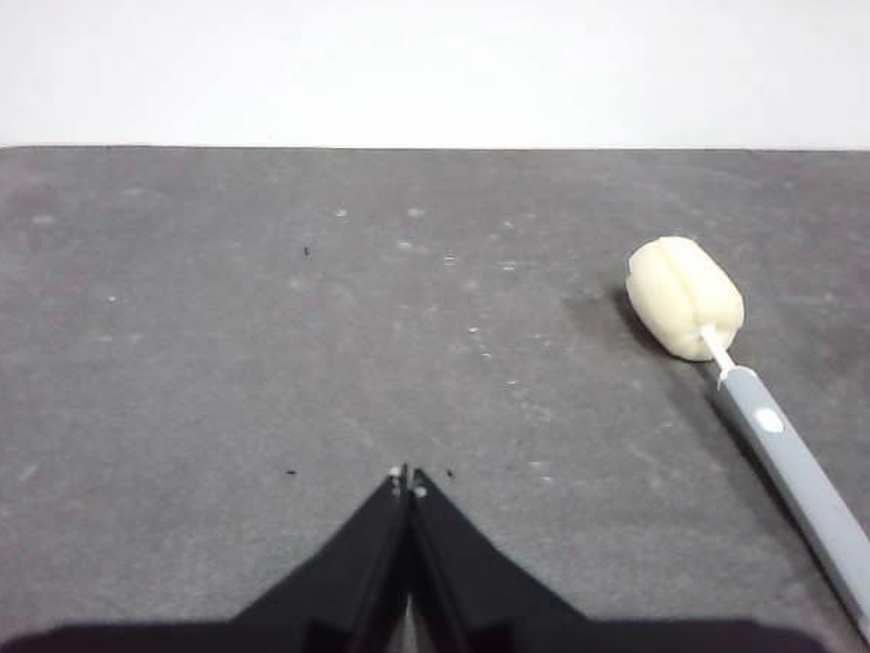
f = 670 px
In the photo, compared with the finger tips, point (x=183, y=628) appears lower.
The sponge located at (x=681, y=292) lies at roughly 15.3 inches from the camera.
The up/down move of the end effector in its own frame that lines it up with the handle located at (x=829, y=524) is 3.5 inches down.
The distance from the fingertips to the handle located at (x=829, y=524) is 8.9 inches.
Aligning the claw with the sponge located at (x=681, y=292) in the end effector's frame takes 6.2 inches right and 1.2 inches down.
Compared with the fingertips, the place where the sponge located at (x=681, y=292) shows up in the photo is higher.
